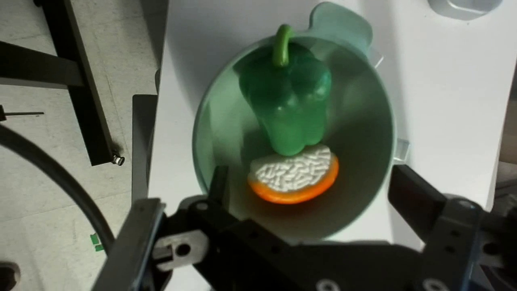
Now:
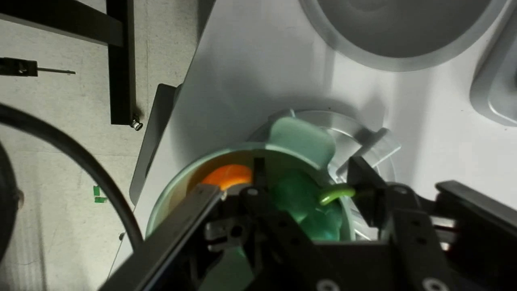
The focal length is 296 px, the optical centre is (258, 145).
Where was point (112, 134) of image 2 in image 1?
[96, 176]
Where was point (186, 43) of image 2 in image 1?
[146, 67]
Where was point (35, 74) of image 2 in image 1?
[4, 118]
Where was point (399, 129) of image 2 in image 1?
[375, 48]
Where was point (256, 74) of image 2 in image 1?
[230, 30]
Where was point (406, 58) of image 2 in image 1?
out of view
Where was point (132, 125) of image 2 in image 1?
[114, 161]
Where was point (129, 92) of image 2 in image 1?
[101, 129]
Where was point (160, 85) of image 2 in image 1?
[134, 97]
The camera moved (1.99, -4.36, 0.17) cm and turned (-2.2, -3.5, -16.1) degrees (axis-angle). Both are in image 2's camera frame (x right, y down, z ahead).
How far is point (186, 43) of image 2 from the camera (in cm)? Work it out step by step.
In image 1: (146, 67)
Lens distortion: small
With the camera's turn undone = (146, 67) rotated by (2.2, 3.5, 16.1) degrees = (192, 31)
Parallax in y = 31 - 43 = -12 px
Pixels from centre = 31 - 145 = -114 px
Depth = (focal length * move down - pixels from centre * move ahead) / parallax = (296 * (-4.36) - (-114) * 0.17) / (-12) = (-1290.56 - (-19.38)) / (-12) = -1271.18 / (-12) = 105.9 cm
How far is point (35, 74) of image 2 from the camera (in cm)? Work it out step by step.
In image 1: (4, 118)
Lens distortion: small
With the camera's turn undone = (4, 118) rotated by (2.2, 3.5, 16.1) degrees = (50, 44)
Parallax in y = 44 - 74 = -30 px
Pixels from centre = 44 - 145 = -101 px
Depth = (focal length * move down - pixels from centre * move ahead) / parallax = (296 * (-4.36) - (-101) * 0.17) / (-30) = (-1290.56 - (-17.17)) / (-30) = -1273.39 / (-30) = 42.4 cm
